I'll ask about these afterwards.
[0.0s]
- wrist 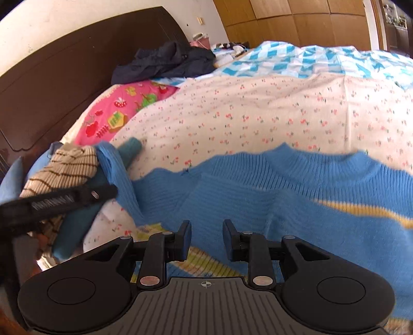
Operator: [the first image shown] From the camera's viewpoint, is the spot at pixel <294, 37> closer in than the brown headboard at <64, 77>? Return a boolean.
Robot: False
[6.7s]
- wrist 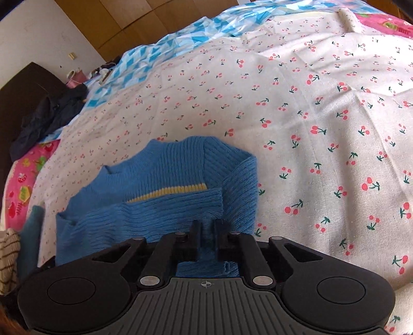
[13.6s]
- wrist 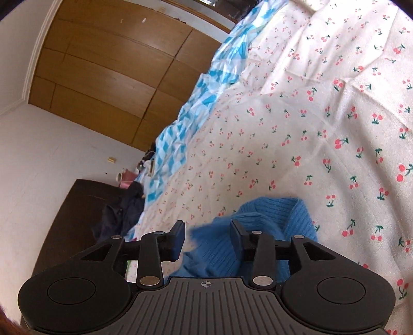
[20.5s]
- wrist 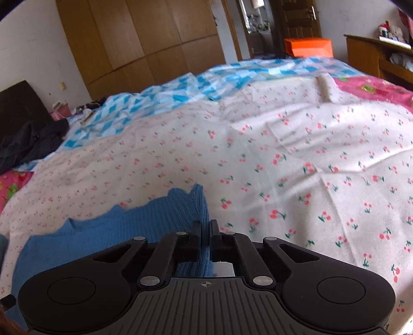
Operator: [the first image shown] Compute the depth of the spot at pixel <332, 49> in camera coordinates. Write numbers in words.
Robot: Sixty-five centimetres
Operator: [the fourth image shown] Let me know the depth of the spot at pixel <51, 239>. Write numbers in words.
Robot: Twenty-three centimetres
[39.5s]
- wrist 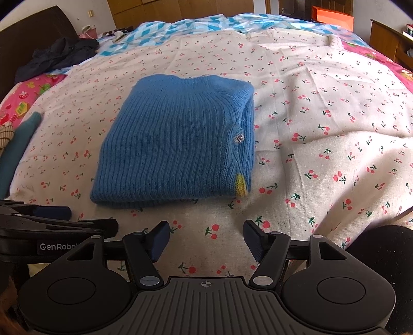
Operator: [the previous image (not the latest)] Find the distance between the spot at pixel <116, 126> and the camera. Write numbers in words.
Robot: Sixty-two centimetres
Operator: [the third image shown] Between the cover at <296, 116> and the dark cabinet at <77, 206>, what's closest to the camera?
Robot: The cover
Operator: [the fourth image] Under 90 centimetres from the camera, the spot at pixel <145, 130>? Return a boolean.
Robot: True
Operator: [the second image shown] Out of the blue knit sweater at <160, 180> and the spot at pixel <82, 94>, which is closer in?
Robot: The blue knit sweater at <160, 180>
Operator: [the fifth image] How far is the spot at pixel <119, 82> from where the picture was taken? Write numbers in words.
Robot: Forty centimetres
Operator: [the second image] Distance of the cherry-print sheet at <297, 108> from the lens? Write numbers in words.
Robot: Twenty centimetres
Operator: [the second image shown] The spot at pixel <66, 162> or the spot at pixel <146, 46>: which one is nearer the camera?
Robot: The spot at pixel <66, 162>
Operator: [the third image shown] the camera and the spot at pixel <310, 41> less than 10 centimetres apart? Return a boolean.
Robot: False
